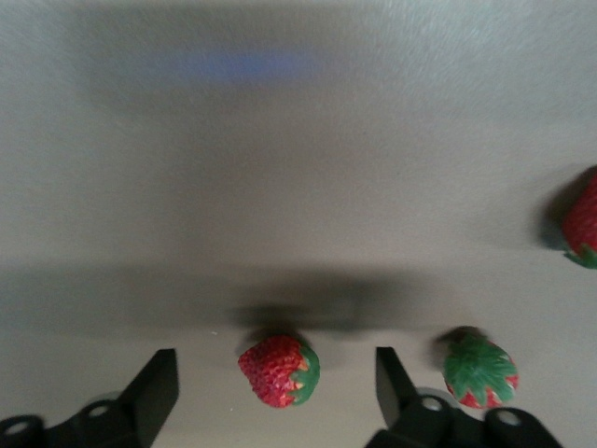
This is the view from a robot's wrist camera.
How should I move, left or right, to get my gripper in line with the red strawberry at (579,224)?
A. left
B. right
B
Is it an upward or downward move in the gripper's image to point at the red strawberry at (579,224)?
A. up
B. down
A
